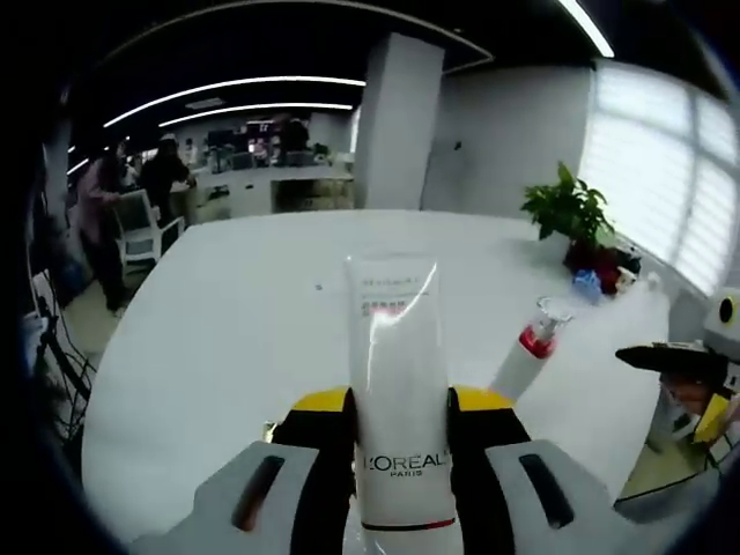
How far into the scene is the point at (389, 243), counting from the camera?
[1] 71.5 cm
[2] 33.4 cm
1
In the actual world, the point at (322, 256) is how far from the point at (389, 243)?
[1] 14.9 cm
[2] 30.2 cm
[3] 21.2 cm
3
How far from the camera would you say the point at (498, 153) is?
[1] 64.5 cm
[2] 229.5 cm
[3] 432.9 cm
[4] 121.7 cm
2
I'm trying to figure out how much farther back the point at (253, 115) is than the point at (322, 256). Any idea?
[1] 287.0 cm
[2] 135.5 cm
1
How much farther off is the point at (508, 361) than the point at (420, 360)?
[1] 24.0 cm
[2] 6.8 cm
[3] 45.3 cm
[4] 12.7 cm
4
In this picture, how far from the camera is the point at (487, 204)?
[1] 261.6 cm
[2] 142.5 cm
1
